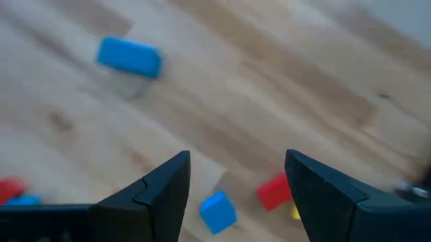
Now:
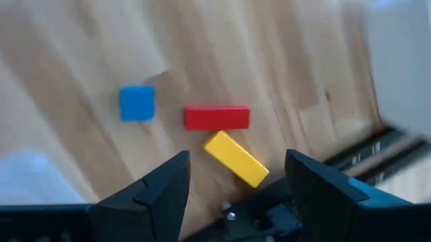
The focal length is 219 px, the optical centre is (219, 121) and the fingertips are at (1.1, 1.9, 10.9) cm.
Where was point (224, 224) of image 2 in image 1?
out of view
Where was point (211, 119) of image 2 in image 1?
[284, 188]
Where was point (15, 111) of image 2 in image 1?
out of view
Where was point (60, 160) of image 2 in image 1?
out of view
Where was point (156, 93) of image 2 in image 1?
[227, 193]
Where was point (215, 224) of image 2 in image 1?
out of view
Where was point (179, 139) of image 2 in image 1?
[269, 220]
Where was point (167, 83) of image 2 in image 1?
[231, 180]
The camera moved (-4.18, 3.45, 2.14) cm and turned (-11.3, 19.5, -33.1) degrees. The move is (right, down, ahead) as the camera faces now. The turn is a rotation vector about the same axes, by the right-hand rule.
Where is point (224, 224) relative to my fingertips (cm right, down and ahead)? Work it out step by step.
In image 1: out of view, so can't triangulate
Depth by eye: about 28.4 cm
Right of the camera = (x - centre x) * depth / focal length = (224 - 219) * 28.4 / 219 = 0.6 cm
Down from the camera = (y - centre y) * depth / focal length = (224 - 121) * 28.4 / 219 = 13.4 cm
From the fingertips = (right, down, depth) - fingertips = (0.6, 13.4, 28.4) - (1.1, 1.9, 10.9) = (-0.5, 11.5, 17.5) cm
Between the fingers? no
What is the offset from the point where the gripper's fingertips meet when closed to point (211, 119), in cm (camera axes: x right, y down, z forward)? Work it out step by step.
In image 1: (284, 188)
Lens distortion: small
With the camera's turn undone = (284, 188) rotated by (11.3, -19.5, 33.1) degrees = (178, 146)
Shift in x = 178 - 211 = -33 px
Pixels from centre = 178 - 219 = -41 px
Depth = (focal length * move right - pixels from centre * move ahead) / shift = (219 * (-4.18) - (-41) * 2.14) / (-33) = (-915.42 - (-87.74)) / (-33) = -827.68 / (-33) = 25.1 cm
Right of the camera = (x - centre x) * depth / focal length = (211 - 219) * 25.1 / 219 = -0.9 cm
Down from the camera = (y - centre y) * depth / focal length = (119 - 121) * 25.1 / 219 = -0.2 cm
From the fingertips = (right, down, depth) - fingertips = (-0.9, -0.2, 25.1) - (1.1, 1.9, 10.9) = (-2.0, -2.1, 14.2) cm
Between the fingers? no
